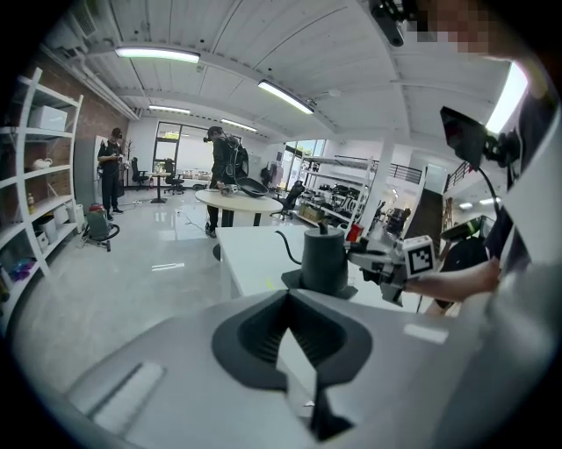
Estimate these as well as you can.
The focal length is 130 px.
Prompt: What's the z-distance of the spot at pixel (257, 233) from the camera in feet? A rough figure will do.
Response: 2 feet

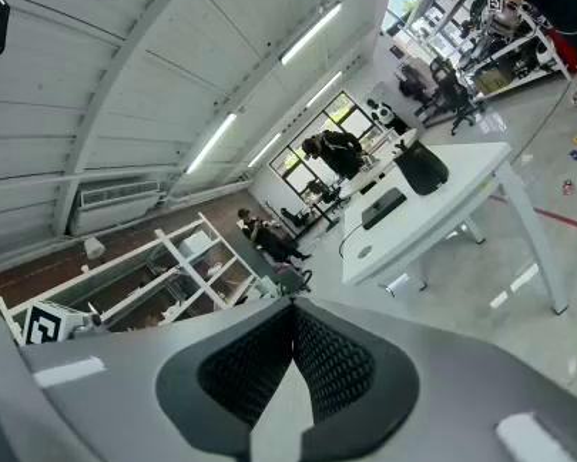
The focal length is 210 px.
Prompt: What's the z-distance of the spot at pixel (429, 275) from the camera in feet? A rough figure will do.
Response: 5 feet

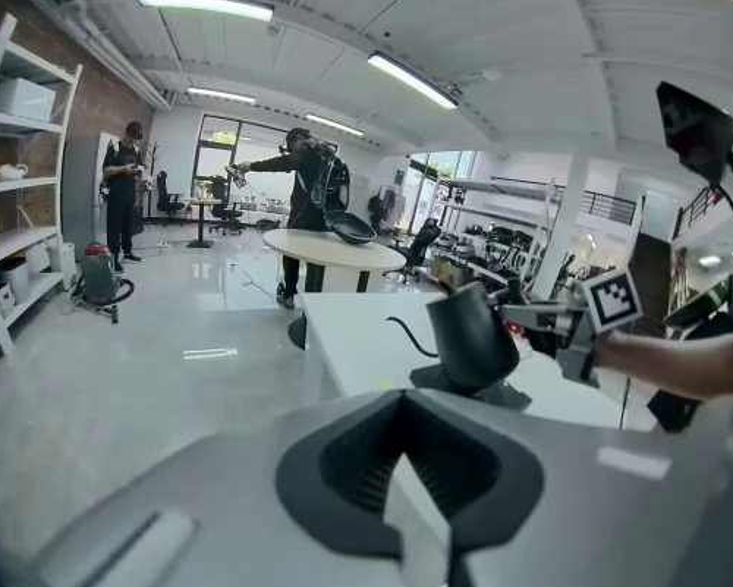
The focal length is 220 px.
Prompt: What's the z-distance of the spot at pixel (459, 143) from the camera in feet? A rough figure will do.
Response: 11 feet

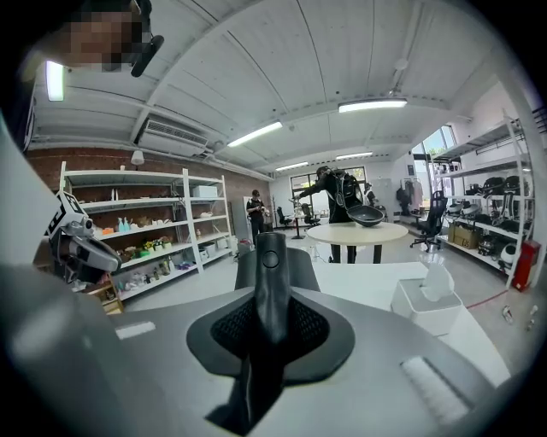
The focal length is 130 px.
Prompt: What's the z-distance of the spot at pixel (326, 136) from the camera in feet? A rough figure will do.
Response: 10 feet

